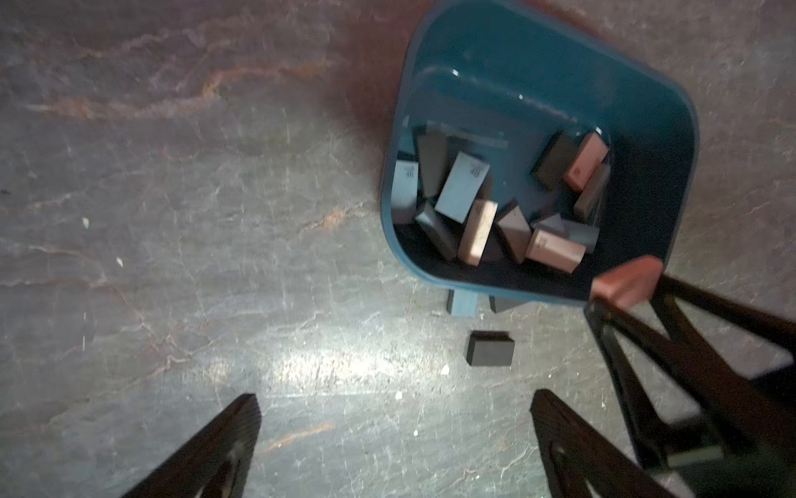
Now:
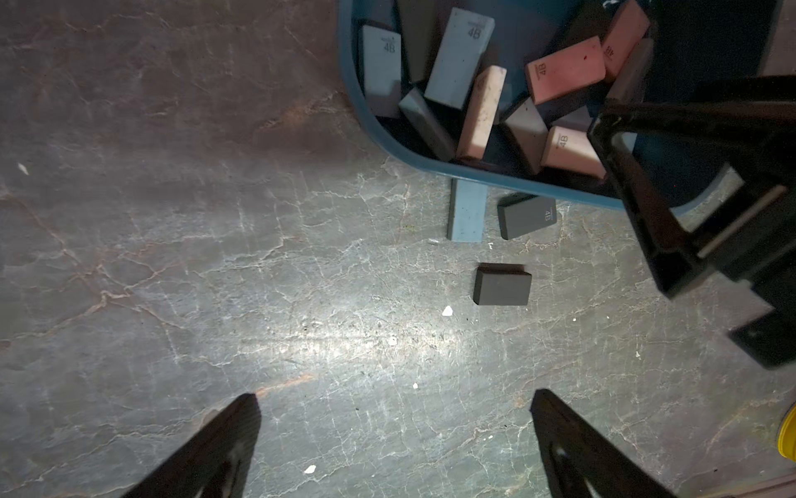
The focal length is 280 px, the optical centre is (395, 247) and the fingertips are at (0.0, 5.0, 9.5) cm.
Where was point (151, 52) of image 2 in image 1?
[227, 175]
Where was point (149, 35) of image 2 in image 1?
[227, 162]
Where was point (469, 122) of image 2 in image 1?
[468, 236]
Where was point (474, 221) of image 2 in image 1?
[470, 300]
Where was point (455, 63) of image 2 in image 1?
[459, 191]
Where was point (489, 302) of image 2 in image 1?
[479, 364]
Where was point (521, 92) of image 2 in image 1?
[510, 200]
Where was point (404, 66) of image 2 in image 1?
[419, 186]
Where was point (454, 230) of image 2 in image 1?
[453, 306]
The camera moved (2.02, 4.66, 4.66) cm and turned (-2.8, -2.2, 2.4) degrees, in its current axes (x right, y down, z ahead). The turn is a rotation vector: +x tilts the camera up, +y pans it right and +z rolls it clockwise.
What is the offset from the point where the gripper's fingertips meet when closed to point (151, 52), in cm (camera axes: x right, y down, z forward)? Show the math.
Same point in image 1: (227, 175)
Lens distortion: small
With the camera's turn undone = (227, 175) rotated by (2.8, 2.2, -2.4) degrees = (236, 169)
Parallax in y = 169 - 52 = 117 px
Pixels from centre = 169 - 247 = -78 px
Depth = (focal length * move down - pixels from centre * move ahead) / parallax = (280 * 4.66 - (-78) * 4.66) / 117 = (1304.8 - (-363.48)) / 117 = 1668.28 / 117 = 14.3 cm
Right of the camera: about -12.5 cm
Down from the camera: about -9.4 cm
Offset = (right, down, depth) - fingertips = (-12.5, -9.4, 14.3) - (0.0, 5.0, 9.5) = (-12.5, -14.4, 4.8) cm
Between the fingers? no
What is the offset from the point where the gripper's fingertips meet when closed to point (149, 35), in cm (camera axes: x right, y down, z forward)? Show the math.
Same point in image 1: (227, 162)
Lens distortion: small
With the camera's turn undone = (227, 162) rotated by (2.8, 2.2, -2.4) degrees = (235, 156)
Parallax in y = 156 - 35 = 121 px
Pixels from centre = 156 - 247 = -91 px
Depth = (focal length * move down - pixels from centre * move ahead) / parallax = (280 * 4.66 - (-91) * 4.66) / 121 = (1304.8 - (-424.06)) / 121 = 1728.86 / 121 = 14.3 cm
Right of the camera: about -12.6 cm
Down from the camera: about -10.2 cm
Offset = (right, down, depth) - fingertips = (-12.6, -10.2, 14.3) - (0.0, 5.0, 9.5) = (-12.6, -15.2, 4.8) cm
Between the fingers? no
